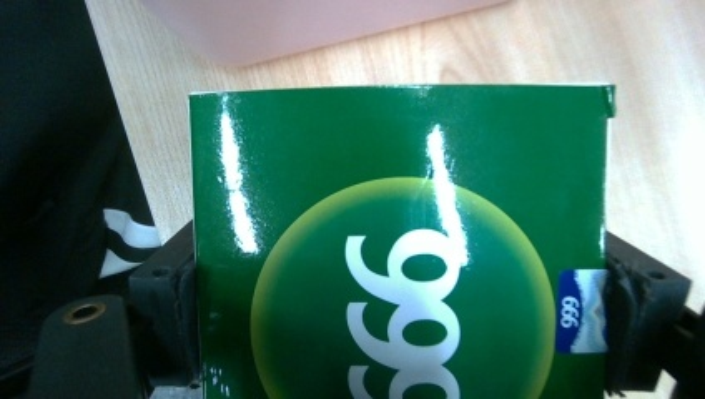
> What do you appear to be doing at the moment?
I seem to be grasping or holding a box with my gripper.
> What depth does the camera see the spot at pixel (226, 315) at, in centimeters?
7.1 cm.
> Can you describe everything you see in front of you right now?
A glossy green box with a lighter-edged circle and white numerals is between my dark gripper fingers, over a light wood-grain surface. A pale pink object is at the top of the view. On the left there is something black, with a small white marking on it.
> For this image, determine the depth of the green carton near (399, 250). (in centimeters)
6.8 cm.
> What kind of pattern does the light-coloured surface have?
A wood grain
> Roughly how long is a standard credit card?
A standard credit card is about 8.6 centimetres long.
